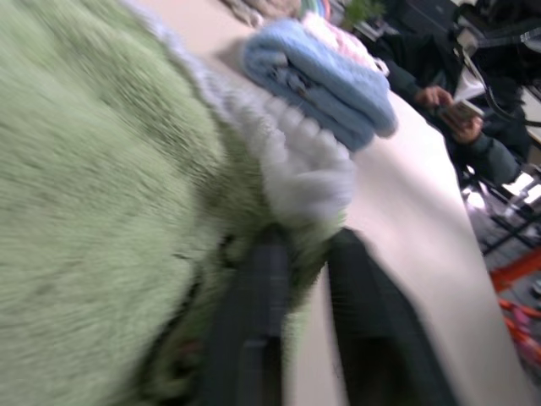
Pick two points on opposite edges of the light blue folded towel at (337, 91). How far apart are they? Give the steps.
True size ≈ 14.8 cm
Opposite edges: (255, 33), (394, 131)
Apparent size = √((394 − 255)² + (131 − 33)²) = 170 px
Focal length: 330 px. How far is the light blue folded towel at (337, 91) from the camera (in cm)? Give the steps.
Distance = focal length × true size ÷ apparent size = 330 × 14.8 ÷ 170 = 28.7 cm
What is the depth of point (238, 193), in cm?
10.3
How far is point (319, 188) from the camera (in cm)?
9.0
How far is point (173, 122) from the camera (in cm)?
10.2
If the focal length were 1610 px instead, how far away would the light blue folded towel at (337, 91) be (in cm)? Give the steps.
Distance = focal length × true size ÷ apparent size = 1610 × 14.8 ÷ 170 = 140.2 cm
